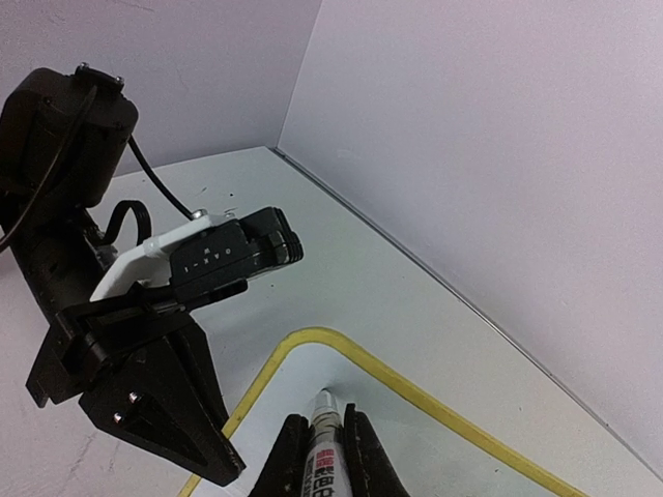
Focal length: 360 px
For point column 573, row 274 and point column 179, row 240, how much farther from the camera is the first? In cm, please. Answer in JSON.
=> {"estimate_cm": 29}
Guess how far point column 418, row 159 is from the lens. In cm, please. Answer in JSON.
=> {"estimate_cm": 54}
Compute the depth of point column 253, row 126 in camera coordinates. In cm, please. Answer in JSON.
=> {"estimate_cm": 66}
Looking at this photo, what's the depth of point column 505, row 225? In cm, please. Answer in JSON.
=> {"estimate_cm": 48}
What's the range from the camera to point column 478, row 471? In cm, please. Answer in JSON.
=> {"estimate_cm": 12}
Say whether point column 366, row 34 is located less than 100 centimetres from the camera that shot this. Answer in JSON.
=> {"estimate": true}
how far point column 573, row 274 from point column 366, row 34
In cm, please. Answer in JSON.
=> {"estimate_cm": 50}
